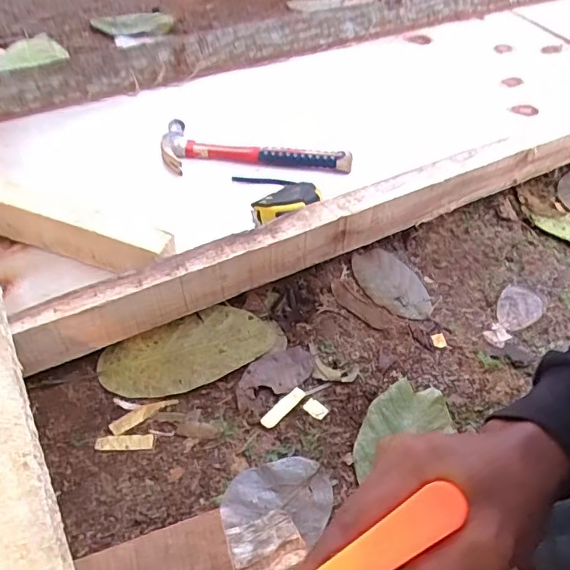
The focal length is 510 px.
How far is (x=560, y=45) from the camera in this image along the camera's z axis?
1.032 meters

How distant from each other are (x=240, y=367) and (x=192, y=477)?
0.406 ft

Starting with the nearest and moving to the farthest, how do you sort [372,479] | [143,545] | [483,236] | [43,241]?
1. [372,479]
2. [143,545]
3. [43,241]
4. [483,236]

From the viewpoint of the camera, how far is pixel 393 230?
64.5cm

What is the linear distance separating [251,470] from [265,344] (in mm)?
143

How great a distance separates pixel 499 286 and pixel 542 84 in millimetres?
490

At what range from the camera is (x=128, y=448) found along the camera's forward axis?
0.482 metres

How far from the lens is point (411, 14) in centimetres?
104.0

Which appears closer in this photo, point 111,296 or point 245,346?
point 111,296

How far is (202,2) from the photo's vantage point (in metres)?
1.355

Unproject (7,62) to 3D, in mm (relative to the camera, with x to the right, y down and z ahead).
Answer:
(-578, -463, 1070)

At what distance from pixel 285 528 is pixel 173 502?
10.7cm

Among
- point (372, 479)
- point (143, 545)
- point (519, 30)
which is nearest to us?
point (372, 479)

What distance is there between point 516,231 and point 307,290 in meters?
0.321

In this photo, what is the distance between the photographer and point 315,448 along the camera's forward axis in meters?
0.485

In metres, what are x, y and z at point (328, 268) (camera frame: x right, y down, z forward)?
(0.056, -0.021, 0.650)

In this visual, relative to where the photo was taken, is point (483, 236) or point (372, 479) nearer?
point (372, 479)

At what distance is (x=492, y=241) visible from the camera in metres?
0.712

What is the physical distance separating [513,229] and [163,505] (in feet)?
1.915

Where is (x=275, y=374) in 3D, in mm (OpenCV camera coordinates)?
(-10, 95, 535)

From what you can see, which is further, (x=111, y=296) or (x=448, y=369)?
(x=448, y=369)

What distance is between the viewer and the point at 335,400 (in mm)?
523

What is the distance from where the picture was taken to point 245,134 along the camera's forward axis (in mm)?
924
